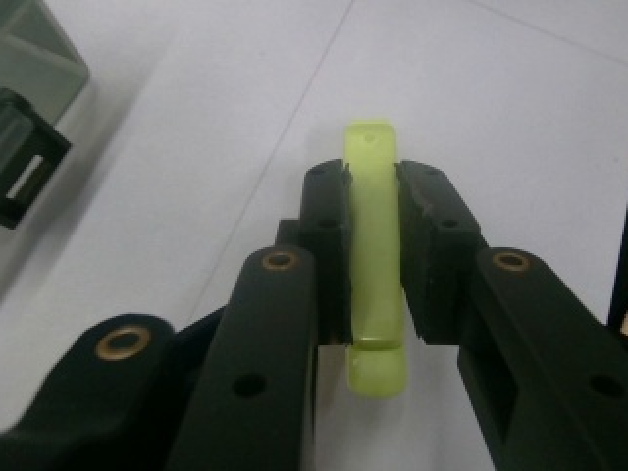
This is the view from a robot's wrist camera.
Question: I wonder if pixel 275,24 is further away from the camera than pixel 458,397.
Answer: yes

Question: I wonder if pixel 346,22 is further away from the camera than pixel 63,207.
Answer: yes

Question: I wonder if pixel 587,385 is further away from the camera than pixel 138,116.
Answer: no

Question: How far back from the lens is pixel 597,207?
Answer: 130 mm

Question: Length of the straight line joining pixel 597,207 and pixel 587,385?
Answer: 103 mm

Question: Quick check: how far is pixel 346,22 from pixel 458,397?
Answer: 125 mm

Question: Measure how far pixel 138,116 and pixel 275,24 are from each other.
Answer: 55 mm

